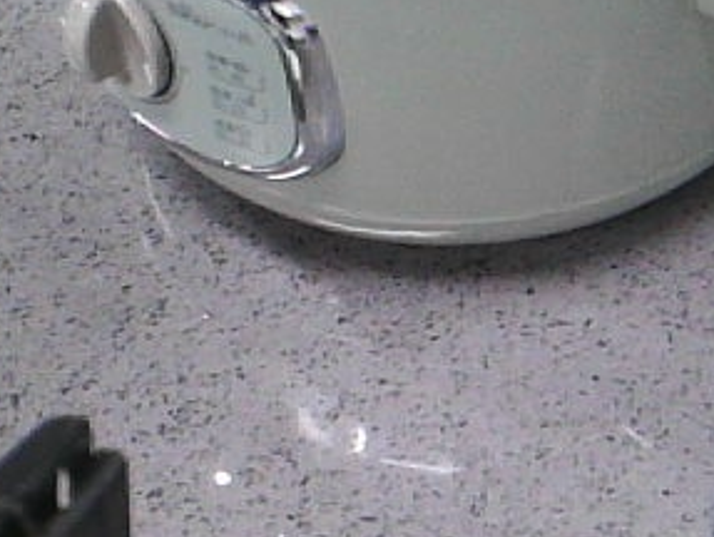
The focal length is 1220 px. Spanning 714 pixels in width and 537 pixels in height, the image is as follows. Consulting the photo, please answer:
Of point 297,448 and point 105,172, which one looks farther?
point 105,172

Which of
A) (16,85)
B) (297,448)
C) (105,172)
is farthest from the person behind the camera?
(16,85)

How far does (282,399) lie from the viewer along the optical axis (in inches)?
13.97

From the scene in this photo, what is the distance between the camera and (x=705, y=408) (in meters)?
0.343

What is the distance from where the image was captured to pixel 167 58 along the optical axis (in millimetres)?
319

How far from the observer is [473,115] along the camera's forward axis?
0.307 metres

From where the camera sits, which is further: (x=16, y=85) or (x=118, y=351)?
(x=16, y=85)

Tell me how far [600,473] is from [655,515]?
18 mm

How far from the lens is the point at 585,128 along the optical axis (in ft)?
1.036

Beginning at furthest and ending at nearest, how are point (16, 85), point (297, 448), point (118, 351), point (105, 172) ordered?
point (16, 85), point (105, 172), point (118, 351), point (297, 448)

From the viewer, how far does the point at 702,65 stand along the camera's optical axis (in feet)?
1.029

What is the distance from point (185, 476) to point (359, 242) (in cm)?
9.0

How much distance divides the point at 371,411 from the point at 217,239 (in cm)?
7.9

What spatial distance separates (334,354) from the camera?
1.188 feet

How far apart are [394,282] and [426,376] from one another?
0.112ft

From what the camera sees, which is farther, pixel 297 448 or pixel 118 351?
pixel 118 351

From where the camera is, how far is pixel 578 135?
31.8 cm

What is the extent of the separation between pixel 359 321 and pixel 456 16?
11.7cm

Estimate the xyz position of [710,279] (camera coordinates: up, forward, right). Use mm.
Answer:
(-3, 367, 106)

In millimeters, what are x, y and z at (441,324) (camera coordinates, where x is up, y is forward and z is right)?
(-16, 365, 25)

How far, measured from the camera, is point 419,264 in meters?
0.378

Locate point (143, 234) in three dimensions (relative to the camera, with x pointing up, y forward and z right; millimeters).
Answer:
(11, 393, -68)

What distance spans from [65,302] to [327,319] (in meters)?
0.081
